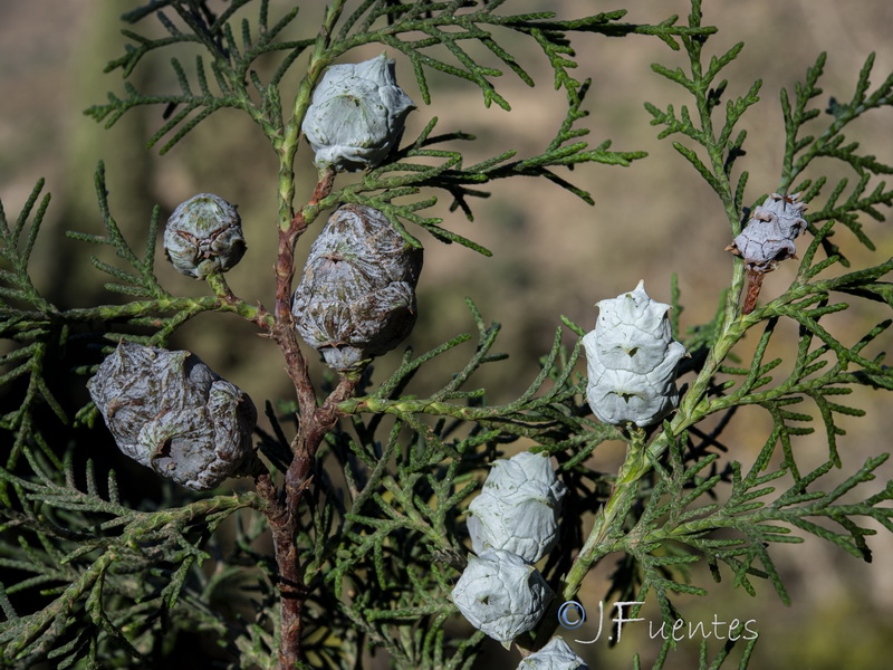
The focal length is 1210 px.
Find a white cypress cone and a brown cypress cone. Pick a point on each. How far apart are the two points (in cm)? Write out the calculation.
White cypress cone: at (632, 361), depth ~ 14.5 cm
Brown cypress cone: at (174, 415), depth ~ 14.2 cm
Gap in the image plane ~ 5.5 cm
Depth gap = 14.5 - 14.2 = 0.3 cm
Distance = sqrt(gap in the image plane**2 + depth gap**2) = sqrt(5.5**2 + 0.3**2) = 5.5 cm
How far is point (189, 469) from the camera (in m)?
0.14
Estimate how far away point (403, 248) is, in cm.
15.1
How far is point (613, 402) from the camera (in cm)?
14.9
